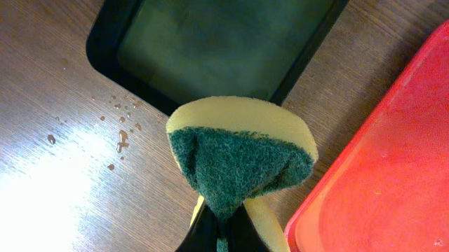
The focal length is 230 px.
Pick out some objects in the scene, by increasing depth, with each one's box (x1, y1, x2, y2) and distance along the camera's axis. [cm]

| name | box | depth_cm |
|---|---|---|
| red plastic tray | [286, 21, 449, 252] | 22.9 |
| black tray | [86, 0, 348, 115] | 23.2 |

